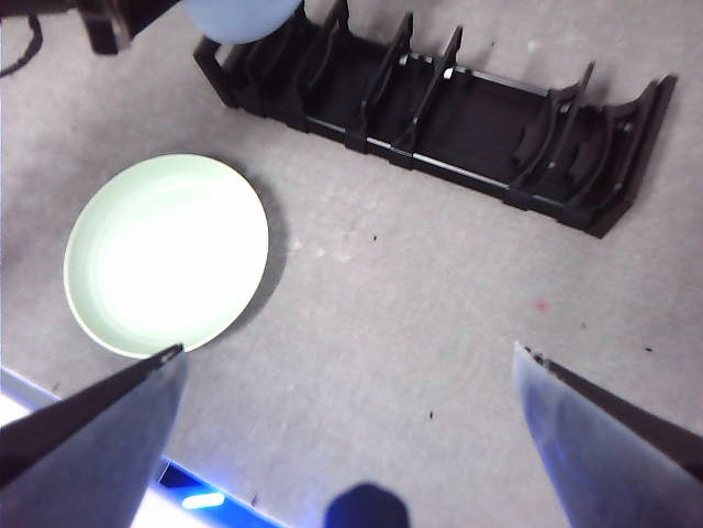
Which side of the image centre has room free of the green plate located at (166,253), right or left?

right

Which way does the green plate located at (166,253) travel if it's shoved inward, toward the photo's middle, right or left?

right

